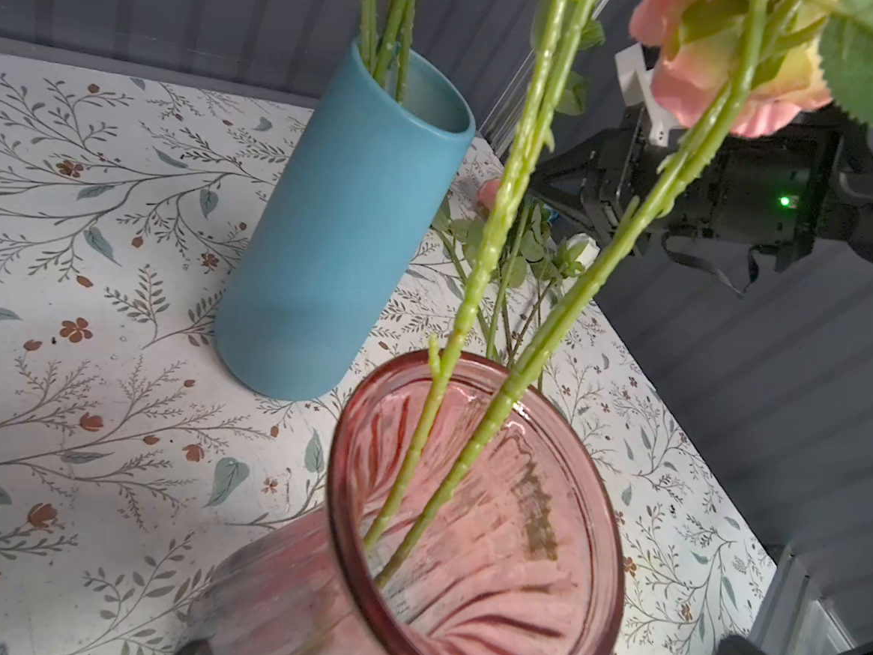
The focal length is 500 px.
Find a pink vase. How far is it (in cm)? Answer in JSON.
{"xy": [276, 612], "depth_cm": 18.9}
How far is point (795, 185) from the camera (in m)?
0.295
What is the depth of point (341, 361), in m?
0.353
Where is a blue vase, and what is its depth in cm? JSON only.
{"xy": [366, 181], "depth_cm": 24.6}
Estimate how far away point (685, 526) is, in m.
0.572
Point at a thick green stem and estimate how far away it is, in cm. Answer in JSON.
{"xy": [705, 138], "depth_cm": 14.0}
